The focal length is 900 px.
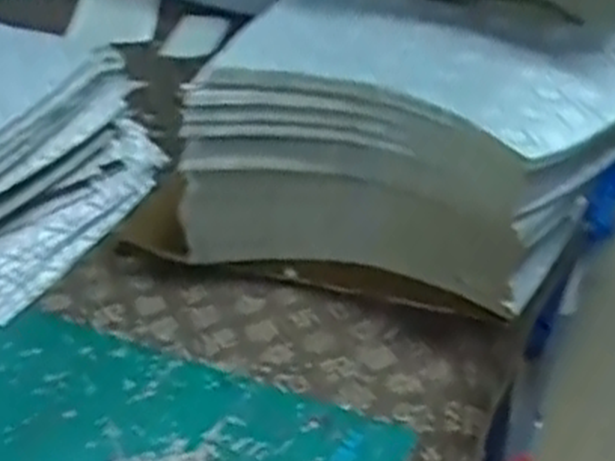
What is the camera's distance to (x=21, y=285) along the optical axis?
2.282ft

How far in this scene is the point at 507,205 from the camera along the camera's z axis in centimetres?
56.2

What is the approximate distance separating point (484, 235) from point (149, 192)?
35.7 centimetres

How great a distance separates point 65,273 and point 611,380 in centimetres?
99.5

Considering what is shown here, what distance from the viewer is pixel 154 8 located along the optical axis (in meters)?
1.283

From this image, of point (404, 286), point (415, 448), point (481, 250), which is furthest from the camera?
point (404, 286)

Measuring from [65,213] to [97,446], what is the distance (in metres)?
0.260

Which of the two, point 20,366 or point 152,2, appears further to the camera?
point 152,2

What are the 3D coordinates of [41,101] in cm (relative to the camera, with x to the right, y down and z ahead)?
(-20.7, -10.0, 71.7)

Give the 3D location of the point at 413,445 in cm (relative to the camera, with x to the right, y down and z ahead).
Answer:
(6.7, 13.5, 55.8)

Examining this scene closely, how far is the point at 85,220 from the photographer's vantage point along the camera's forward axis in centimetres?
76.2

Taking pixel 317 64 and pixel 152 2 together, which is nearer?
pixel 317 64

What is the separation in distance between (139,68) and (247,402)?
627mm

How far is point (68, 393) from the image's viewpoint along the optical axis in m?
0.597

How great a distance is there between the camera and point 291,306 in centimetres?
67.8

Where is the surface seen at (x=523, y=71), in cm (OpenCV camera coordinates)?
(15.5, -11.4, 64.5)

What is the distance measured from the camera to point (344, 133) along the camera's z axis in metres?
0.636

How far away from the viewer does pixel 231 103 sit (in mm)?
665

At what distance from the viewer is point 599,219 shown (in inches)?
68.55

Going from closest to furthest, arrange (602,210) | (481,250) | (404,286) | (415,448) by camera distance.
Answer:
(415,448) → (481,250) → (404,286) → (602,210)

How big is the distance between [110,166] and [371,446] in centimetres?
38.1

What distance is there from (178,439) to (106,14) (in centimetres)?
85.5

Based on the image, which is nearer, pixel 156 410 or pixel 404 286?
pixel 156 410
